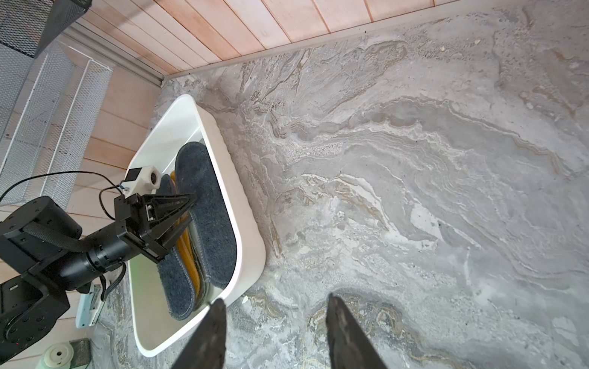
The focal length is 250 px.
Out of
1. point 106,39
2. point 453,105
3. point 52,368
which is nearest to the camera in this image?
point 453,105

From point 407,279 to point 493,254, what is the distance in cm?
7.4

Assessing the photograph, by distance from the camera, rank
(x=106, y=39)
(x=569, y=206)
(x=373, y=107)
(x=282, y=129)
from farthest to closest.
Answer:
(x=106, y=39), (x=282, y=129), (x=373, y=107), (x=569, y=206)

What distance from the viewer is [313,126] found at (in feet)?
1.189

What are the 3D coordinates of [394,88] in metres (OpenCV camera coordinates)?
(0.120, -0.110, 0.309)

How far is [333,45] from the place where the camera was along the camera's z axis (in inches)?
14.60

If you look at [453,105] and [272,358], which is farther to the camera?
[272,358]

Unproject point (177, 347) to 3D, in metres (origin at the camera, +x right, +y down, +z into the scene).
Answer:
(-0.196, 0.250, 0.424)

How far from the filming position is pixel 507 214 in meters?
0.233

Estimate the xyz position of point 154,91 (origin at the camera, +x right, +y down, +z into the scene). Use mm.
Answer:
(-423, -261, 720)

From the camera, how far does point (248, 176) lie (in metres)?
0.414

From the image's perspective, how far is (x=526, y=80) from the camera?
9.55 inches

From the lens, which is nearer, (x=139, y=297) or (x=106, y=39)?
(x=139, y=297)

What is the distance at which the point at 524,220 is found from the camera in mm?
227

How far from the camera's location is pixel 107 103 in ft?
2.094

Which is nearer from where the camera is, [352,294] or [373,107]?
[352,294]

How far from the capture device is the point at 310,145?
35.8 cm

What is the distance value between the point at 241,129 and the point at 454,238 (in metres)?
0.343

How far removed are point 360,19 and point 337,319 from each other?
0.398 metres

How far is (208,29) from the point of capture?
46.9cm

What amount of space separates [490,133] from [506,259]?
106 millimetres

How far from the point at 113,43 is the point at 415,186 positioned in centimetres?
75.3

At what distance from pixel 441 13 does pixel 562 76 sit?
0.136 metres
